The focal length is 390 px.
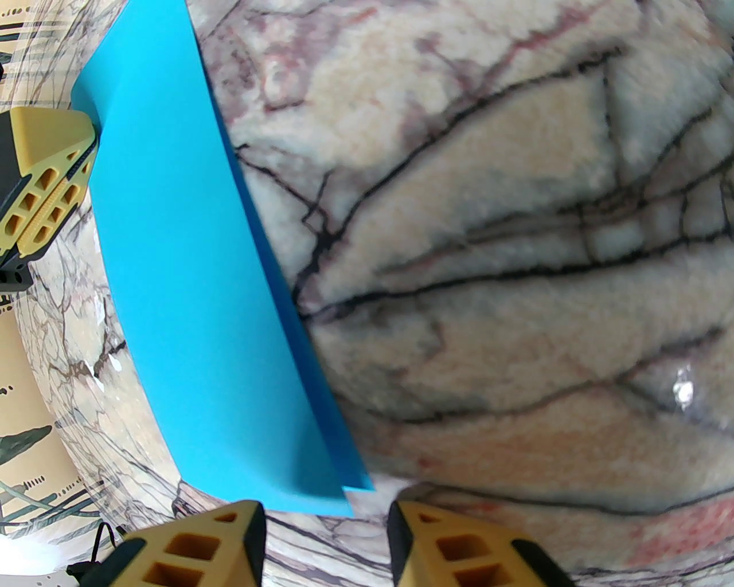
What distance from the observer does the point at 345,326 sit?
84 mm

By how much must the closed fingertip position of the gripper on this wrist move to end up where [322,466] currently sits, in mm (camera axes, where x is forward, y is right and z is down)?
(11, -5, -2)

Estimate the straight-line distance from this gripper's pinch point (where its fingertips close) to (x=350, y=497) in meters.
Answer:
0.01

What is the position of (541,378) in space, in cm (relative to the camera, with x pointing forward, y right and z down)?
(6.2, 3.8, 1.5)

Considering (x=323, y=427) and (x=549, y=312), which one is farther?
(x=323, y=427)

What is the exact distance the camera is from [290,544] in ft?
0.43

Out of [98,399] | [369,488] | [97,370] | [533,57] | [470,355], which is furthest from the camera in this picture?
[98,399]

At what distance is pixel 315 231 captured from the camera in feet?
0.27

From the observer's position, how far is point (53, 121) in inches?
4.21

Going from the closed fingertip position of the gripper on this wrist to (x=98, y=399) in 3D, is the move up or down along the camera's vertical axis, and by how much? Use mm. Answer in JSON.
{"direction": "down", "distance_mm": 23}

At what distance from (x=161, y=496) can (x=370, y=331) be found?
22.0 cm

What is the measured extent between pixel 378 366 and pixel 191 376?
0.250 feet

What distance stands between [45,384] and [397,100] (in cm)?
59.1

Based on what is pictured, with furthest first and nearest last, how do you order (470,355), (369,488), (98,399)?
(98,399)
(369,488)
(470,355)

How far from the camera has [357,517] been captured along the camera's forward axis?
102 millimetres

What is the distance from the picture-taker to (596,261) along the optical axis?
0.167 ft

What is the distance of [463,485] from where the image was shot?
78mm

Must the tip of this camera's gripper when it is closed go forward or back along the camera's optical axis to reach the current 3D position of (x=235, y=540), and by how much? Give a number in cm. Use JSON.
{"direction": "back", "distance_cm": 2.3}

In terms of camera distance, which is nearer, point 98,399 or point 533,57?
point 533,57

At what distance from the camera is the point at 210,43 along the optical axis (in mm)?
83

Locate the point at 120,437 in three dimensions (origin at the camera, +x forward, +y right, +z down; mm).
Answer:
(223, -147, 97)

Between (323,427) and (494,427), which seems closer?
(494,427)

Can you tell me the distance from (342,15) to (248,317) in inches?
3.05

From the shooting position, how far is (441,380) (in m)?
0.07

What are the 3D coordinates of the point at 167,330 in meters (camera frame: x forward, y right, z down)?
(0.129, -0.059, 0.012)

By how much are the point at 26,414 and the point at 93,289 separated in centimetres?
62.6

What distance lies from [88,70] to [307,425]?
0.18 meters
